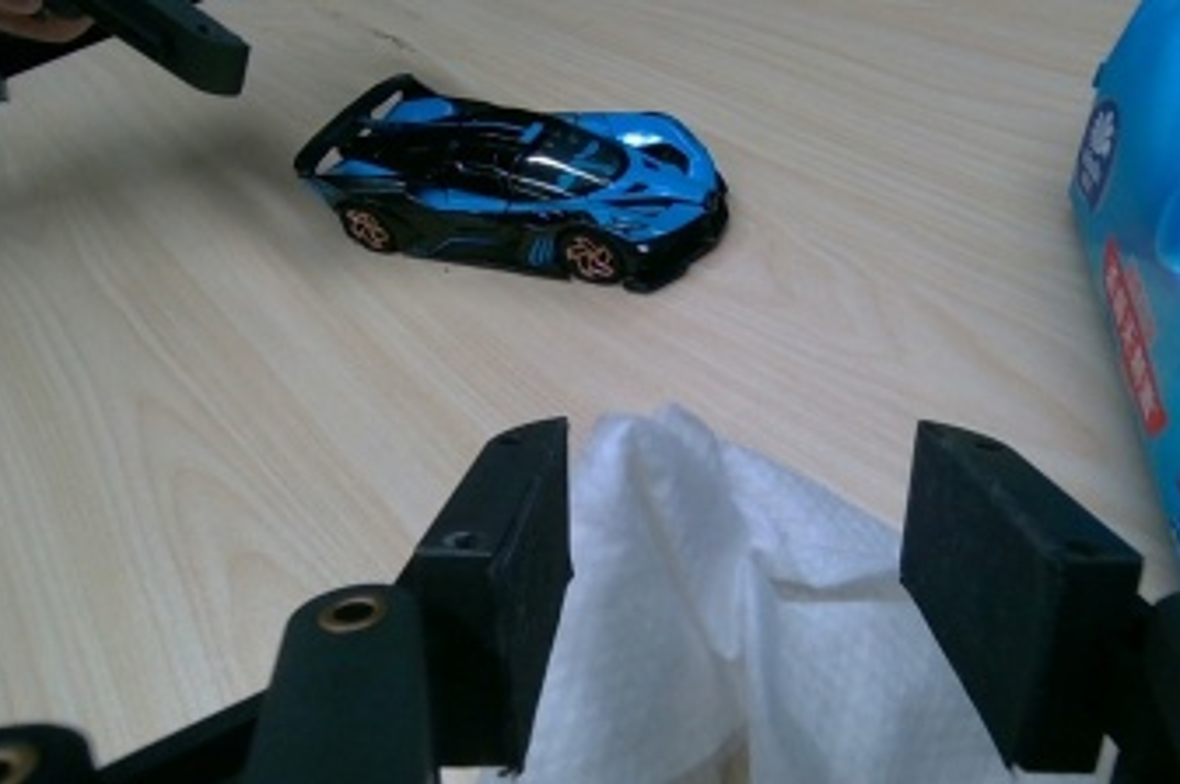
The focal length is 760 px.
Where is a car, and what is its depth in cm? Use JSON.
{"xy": [579, 197], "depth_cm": 24.6}
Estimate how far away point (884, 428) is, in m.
0.197
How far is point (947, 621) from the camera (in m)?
0.089
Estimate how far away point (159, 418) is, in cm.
23.7
